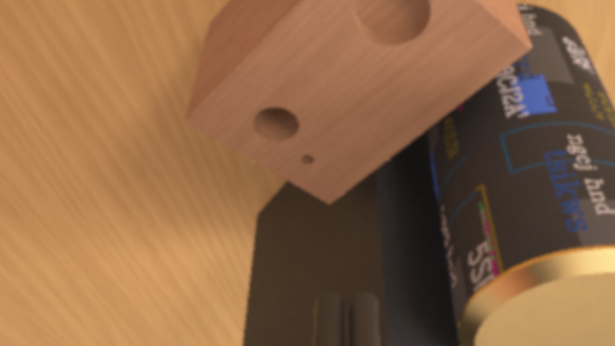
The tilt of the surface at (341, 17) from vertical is 90°.
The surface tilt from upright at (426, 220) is 0°.
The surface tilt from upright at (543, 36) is 0°.
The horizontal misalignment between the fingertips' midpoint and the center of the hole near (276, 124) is 33 mm.
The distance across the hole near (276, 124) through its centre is 15 mm.
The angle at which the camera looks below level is 44°.
